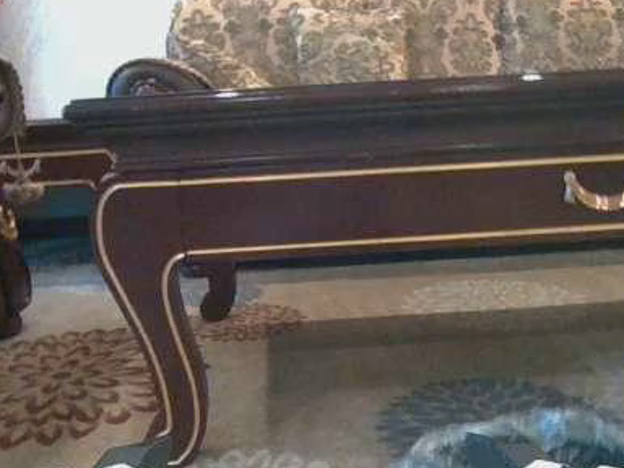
Input: the depth at the spot at pixel column 416, row 369?
[A] 1.72 m
[B] 0.86 m
[C] 1.22 m
Output: [C]
Input: Please report the distance between the lens and the spot at pixel column 124, row 155.
[A] 0.81 m
[B] 0.44 m
Output: [A]
Input: what depth is the spot at pixel column 39, row 403 at
[A] 0.30 m
[B] 0.58 m
[C] 1.13 m
Output: [C]
Input: What's the z-distance of the spot at pixel column 481, row 20 from the camera?
[A] 1.28 m
[B] 2.60 m
[C] 0.63 m
[D] 0.31 m
Output: [B]
Input: What is the depth value of the spot at pixel column 553, row 309?
[A] 1.54 m
[B] 0.94 m
[C] 2.52 m
Output: [A]
Input: Need depth of the spot at pixel column 470, row 376 from the camera.
[A] 1.18 m
[B] 1.85 m
[C] 2.90 m
[D] 4.55 m
Output: [A]
